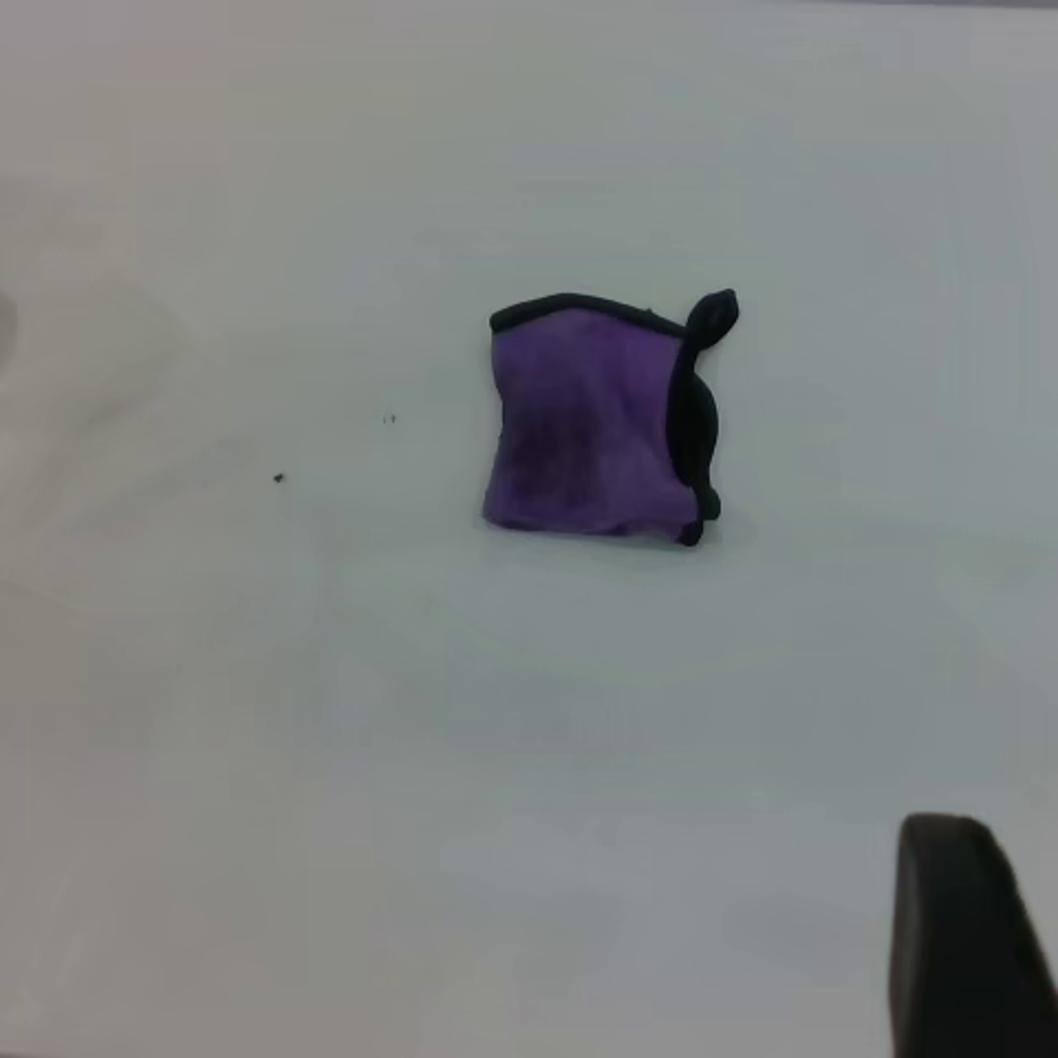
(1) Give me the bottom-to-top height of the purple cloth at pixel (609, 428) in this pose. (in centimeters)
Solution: 2.0cm.
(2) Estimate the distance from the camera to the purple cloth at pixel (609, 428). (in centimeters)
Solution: 56.9cm.
